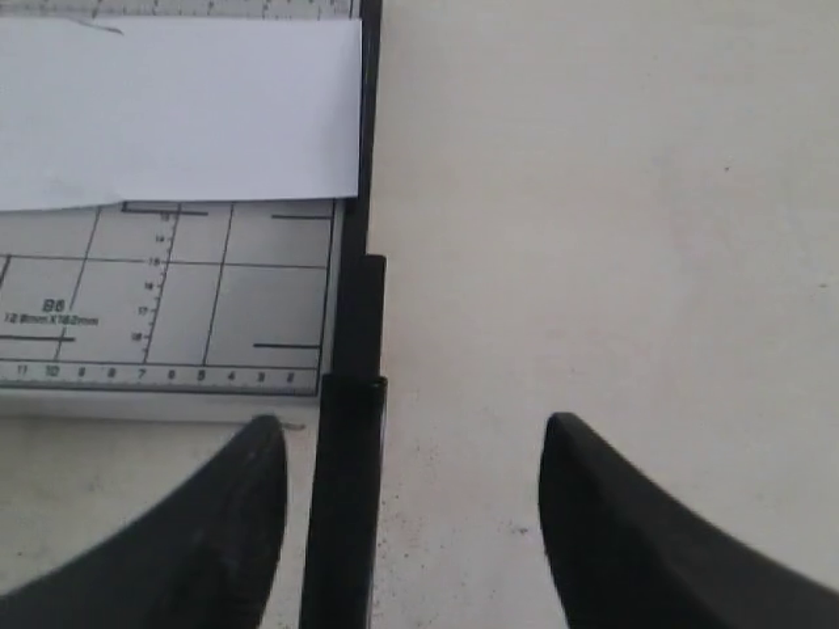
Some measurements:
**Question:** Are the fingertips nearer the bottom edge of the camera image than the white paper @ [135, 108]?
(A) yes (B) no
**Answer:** A

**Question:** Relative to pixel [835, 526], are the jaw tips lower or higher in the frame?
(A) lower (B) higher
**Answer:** B

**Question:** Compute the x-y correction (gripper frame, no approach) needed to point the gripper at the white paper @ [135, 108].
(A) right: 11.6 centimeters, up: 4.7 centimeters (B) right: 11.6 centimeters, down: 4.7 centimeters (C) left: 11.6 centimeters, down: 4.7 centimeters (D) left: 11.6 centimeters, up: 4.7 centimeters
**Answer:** D

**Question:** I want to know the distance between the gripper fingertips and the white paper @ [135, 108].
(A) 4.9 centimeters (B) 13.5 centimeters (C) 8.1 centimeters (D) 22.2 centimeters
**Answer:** D

